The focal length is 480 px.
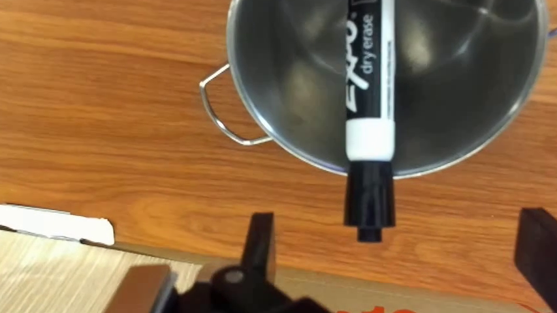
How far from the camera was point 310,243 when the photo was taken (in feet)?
1.01

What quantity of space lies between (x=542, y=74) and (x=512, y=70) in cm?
7.7

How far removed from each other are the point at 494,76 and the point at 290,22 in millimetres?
91

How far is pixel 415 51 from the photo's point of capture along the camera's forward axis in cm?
19.6

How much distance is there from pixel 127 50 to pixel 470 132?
171 millimetres

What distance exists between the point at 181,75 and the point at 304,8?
76 mm

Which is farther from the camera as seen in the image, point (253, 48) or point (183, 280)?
point (183, 280)

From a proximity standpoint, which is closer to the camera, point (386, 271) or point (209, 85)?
point (209, 85)

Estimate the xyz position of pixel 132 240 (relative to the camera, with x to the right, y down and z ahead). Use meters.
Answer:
(-0.101, 0.059, 0.342)

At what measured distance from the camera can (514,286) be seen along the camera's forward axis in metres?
0.29

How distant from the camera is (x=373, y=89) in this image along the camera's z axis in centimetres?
15.0

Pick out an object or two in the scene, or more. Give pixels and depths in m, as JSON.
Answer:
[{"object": "marker", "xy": [370, 63], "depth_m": 0.149}, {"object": "silvery pot", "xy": [303, 109], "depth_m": 0.195}]

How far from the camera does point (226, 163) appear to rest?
0.917 feet

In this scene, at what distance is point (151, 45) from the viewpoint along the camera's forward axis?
24.2 centimetres

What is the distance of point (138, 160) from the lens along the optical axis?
293 mm

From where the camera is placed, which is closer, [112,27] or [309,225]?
[112,27]

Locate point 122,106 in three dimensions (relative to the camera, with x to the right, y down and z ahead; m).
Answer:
(-0.084, -0.027, 0.270)

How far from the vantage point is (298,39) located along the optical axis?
0.21 metres
